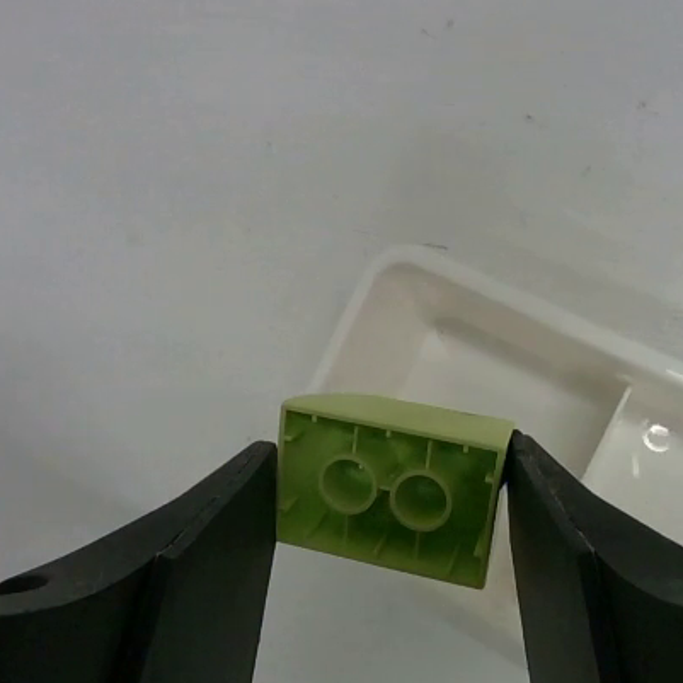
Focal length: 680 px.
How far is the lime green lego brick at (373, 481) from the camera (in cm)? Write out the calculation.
Actual span ≈ 4.5 cm
Edge pixels: (279, 464), (497, 504)
Span in pixels = sqrt((497 - 279)^2 + (504 - 464)^2) = 222 px
Depth = focal length * actual span / span in pixels = 680 * 4.5 / 222 = 13.8 cm
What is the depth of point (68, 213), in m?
0.331
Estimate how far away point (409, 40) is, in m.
0.295
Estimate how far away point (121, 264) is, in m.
0.319
